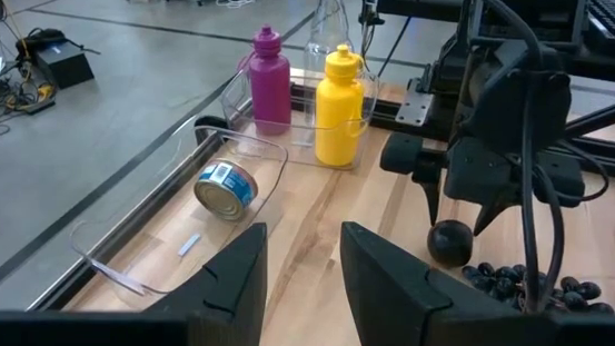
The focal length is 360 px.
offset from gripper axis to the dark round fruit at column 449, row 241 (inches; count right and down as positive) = 7.9, 6.7
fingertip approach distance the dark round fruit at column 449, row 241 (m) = 0.282
